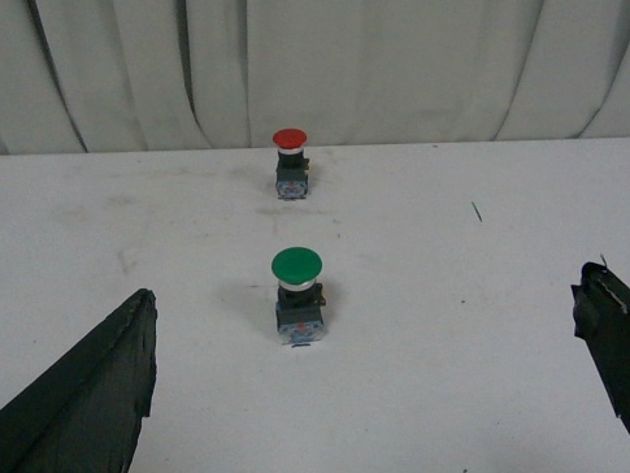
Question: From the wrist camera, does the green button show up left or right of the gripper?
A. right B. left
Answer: B.

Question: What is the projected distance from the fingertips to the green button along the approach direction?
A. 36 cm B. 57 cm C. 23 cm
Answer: C.

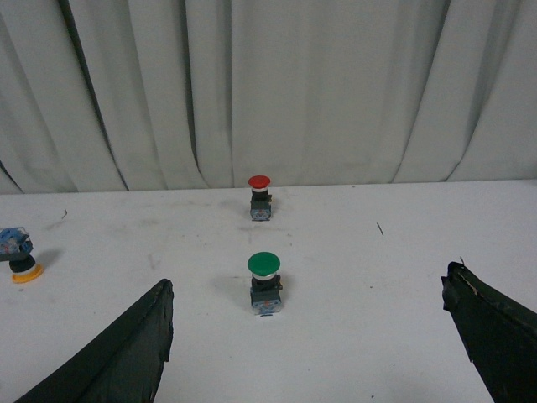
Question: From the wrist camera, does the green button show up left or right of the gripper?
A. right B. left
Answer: B.

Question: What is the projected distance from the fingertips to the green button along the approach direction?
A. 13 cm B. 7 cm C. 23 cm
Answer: C.

